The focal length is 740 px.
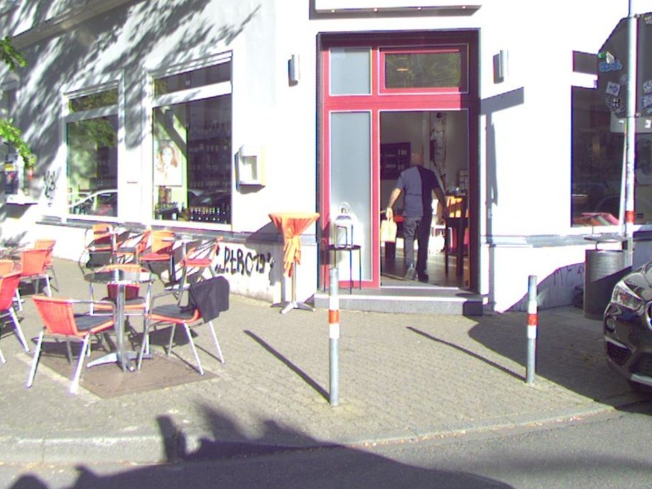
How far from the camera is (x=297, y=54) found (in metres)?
8.60

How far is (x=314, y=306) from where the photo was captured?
28.3 feet

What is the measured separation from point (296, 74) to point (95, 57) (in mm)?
5712

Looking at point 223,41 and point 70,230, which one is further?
point 70,230

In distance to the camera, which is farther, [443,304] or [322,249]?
[322,249]

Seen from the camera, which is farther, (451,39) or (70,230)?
(70,230)

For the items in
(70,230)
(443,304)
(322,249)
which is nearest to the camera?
(443,304)

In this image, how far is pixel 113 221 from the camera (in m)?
12.6

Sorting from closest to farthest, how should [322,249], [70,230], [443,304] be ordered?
[443,304] < [322,249] < [70,230]

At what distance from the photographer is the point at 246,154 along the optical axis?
375 inches

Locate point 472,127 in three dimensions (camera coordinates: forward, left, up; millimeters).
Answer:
(9069, -1791, 1390)

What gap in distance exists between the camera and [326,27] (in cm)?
889

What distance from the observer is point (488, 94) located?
870 centimetres

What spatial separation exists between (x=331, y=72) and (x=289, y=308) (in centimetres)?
291

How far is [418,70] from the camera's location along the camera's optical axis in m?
12.1

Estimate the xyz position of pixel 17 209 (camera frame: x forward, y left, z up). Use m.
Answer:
(15.97, 6.78, 0.74)

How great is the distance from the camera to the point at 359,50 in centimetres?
913

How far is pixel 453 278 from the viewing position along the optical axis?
10015mm

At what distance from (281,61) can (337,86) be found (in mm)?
768

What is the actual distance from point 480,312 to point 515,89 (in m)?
2.53

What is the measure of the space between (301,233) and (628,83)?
3.81m

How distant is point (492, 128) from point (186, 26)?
4.70 meters

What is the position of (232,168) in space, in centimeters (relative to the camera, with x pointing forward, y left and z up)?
(966, 123, 97)
